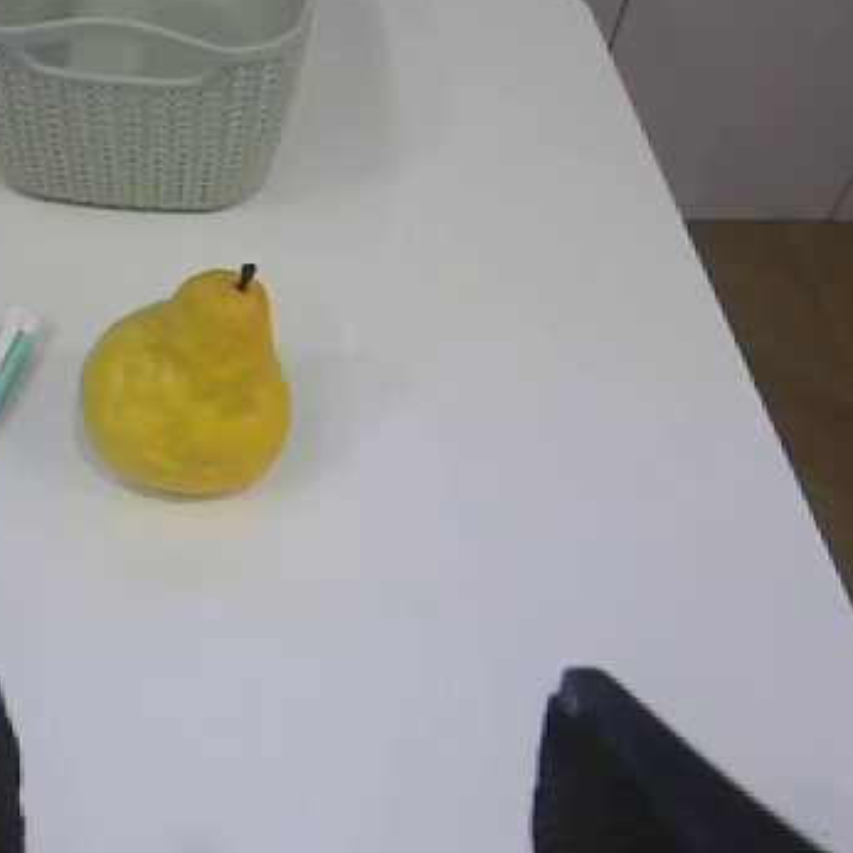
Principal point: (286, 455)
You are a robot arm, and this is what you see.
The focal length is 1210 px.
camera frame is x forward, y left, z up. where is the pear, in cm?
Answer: (39.7, 3.3, 2.1)
